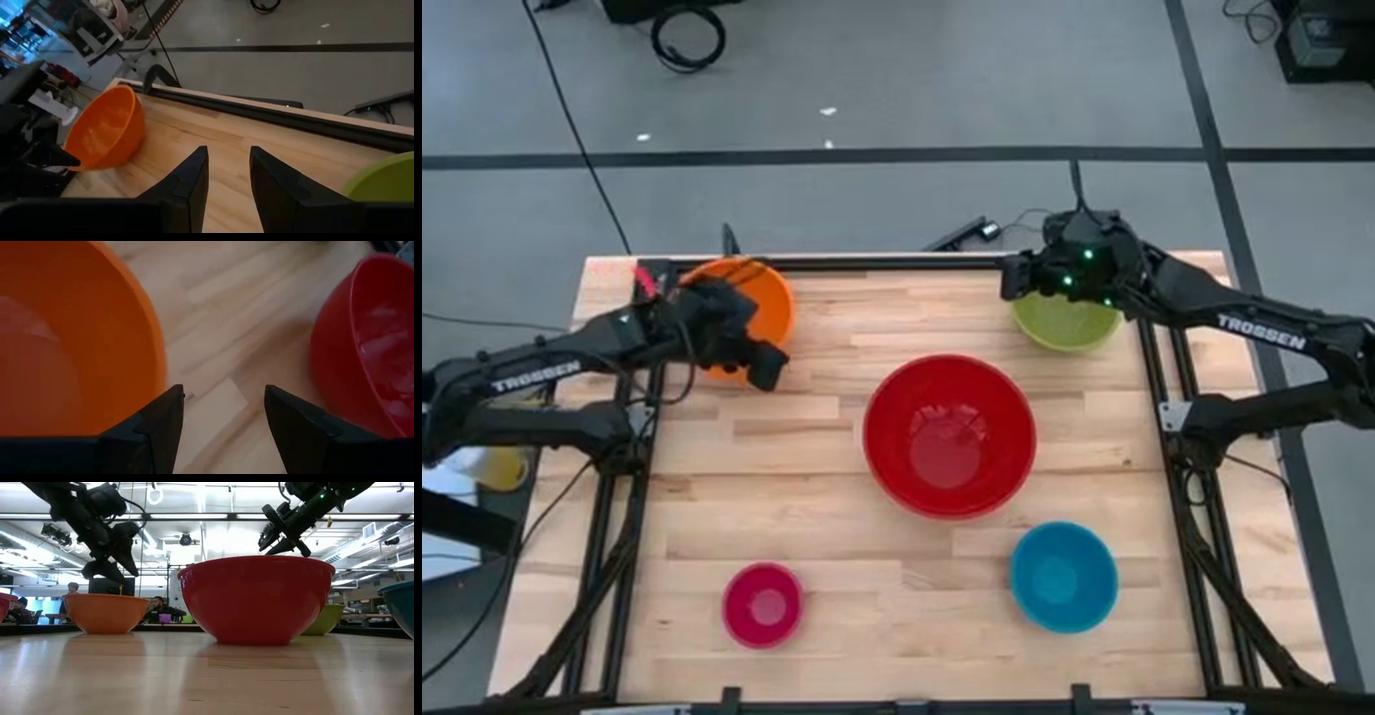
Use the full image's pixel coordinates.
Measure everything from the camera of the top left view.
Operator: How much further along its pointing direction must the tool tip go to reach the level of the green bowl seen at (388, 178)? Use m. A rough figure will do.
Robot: 0.08 m.
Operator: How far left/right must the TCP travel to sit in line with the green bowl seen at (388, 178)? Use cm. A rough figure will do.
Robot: 17 cm to the right.
